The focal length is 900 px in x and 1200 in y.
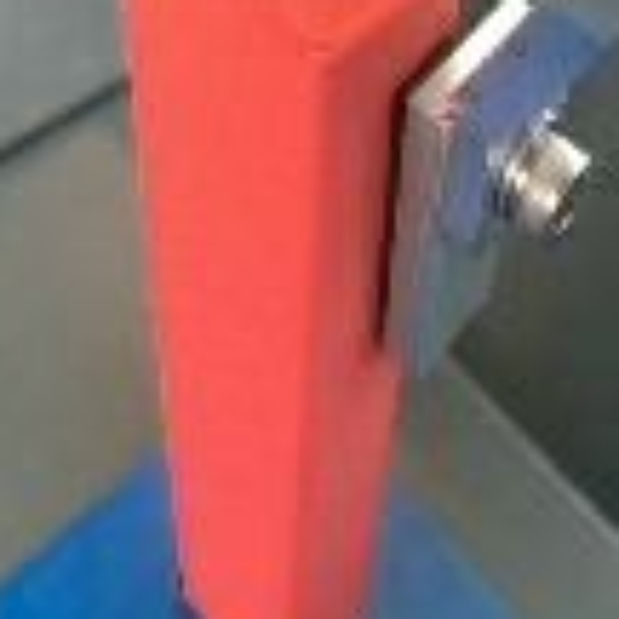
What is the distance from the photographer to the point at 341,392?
0.145m

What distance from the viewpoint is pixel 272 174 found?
4.67 inches

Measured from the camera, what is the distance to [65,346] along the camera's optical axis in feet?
1.075

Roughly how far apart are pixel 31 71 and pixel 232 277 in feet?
0.917

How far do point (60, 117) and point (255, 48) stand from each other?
0.301 meters

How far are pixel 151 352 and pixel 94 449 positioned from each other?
38 millimetres

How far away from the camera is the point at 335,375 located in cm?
14.1

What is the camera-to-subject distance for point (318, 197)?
11.5 cm

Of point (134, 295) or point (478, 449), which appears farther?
point (134, 295)

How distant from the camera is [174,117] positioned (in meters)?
0.130

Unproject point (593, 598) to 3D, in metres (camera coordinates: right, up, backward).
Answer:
(0.090, -0.069, -0.283)

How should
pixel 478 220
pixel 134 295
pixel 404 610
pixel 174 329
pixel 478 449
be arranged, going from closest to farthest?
pixel 478 220 < pixel 174 329 < pixel 404 610 < pixel 478 449 < pixel 134 295

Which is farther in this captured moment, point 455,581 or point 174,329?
point 455,581

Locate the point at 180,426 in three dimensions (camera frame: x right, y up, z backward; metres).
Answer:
(-0.026, -0.018, -0.176)

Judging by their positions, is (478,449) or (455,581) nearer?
(455,581)

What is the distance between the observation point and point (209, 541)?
191 millimetres

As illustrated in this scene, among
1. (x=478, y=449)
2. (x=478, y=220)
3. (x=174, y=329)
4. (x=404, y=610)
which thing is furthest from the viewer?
(x=478, y=449)

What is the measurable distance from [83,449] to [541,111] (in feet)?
0.744

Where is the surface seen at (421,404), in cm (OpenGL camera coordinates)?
(4.0, -2.6, -32.1)

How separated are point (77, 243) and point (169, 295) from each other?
0.214 metres

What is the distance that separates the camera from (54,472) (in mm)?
299

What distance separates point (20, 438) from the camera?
12.04 inches
